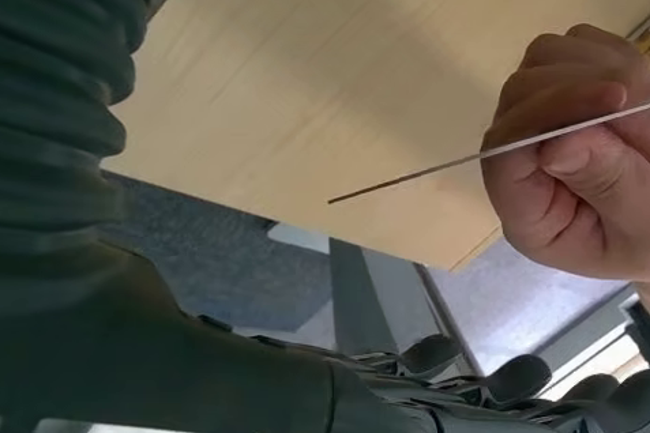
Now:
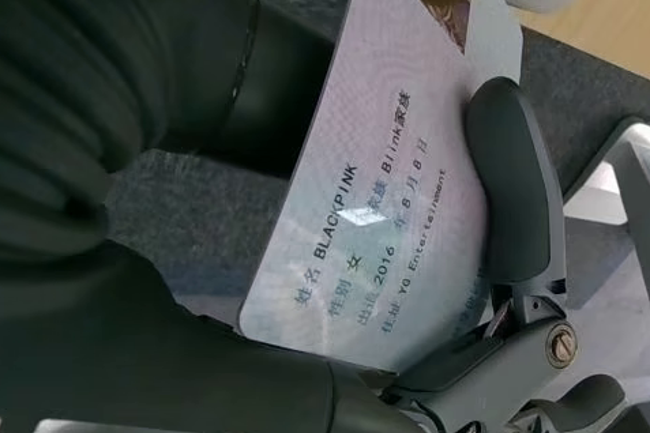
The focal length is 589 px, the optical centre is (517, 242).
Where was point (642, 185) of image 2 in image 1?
hidden
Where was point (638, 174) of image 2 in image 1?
hidden
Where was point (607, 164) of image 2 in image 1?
hidden
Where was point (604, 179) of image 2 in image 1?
hidden
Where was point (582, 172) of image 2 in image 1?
hidden
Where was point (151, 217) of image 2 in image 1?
out of view
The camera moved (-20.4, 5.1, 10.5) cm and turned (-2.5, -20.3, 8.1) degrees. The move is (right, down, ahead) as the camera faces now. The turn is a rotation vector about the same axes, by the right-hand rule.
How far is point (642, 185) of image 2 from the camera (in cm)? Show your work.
Match in image 1: hidden, so can't triangulate
Depth ≈ 144.8 cm
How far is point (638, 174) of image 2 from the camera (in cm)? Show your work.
Match in image 1: hidden, so can't triangulate
Depth ≈ 146.1 cm
